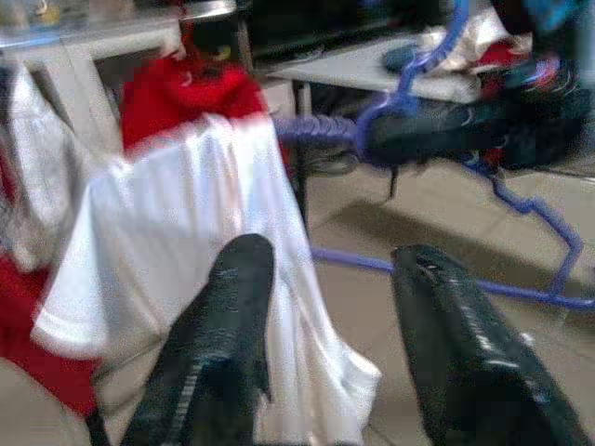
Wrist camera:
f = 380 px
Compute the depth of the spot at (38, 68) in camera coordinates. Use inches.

38.4 in, roughly.

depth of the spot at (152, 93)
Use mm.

The depth is 862 mm.

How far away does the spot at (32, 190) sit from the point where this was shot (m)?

I'd say 0.608 m.

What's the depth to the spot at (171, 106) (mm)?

I'd say 876 mm.

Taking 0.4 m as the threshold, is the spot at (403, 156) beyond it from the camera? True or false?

False.

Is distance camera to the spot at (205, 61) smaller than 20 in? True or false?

False.

